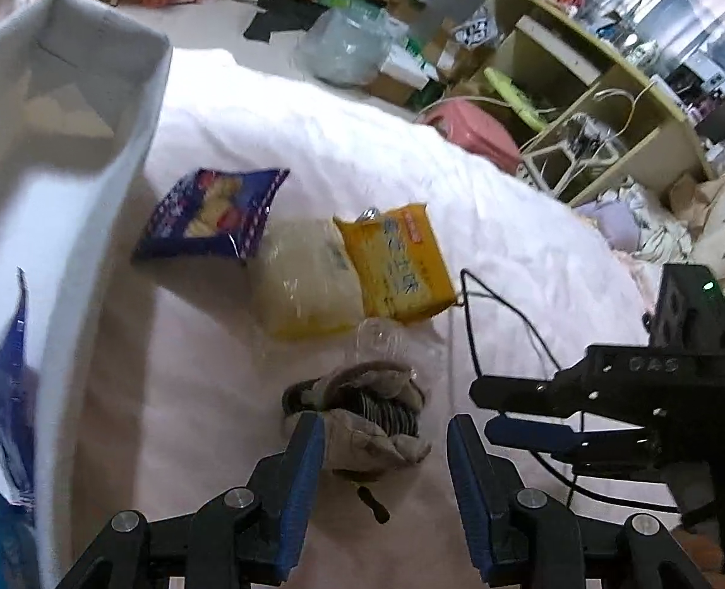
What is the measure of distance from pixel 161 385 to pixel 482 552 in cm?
17.1

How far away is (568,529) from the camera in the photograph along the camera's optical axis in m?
0.059

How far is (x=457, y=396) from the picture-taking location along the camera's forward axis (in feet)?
0.914

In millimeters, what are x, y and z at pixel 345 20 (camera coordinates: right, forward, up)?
(-66, 1002, 860)

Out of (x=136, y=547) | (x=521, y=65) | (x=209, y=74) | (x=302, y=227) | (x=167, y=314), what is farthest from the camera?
(x=521, y=65)

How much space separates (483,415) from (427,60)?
143.8cm

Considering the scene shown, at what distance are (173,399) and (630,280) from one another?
86.6 centimetres

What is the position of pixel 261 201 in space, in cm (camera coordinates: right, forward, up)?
(-5.9, 21.7, 5.4)

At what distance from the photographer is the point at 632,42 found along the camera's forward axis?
0.759 meters

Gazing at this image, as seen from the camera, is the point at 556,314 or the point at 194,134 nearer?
the point at 194,134

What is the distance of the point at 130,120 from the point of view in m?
0.211

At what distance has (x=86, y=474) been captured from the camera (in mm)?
134

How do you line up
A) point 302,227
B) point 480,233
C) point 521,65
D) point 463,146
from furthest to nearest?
1. point 521,65
2. point 463,146
3. point 480,233
4. point 302,227

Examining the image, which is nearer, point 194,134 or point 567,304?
point 194,134

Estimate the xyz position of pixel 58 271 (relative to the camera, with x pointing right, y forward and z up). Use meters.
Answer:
(-0.174, 0.174, 0.017)

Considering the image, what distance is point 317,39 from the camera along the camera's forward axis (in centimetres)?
108.0

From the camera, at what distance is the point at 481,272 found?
1.263 ft

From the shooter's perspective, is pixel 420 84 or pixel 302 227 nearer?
pixel 302 227

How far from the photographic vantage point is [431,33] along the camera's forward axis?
1.321 m

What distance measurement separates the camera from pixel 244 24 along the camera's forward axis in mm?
1184

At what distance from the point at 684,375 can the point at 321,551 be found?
19.4 cm

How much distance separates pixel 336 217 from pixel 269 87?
198mm

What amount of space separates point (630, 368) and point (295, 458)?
13.4 centimetres
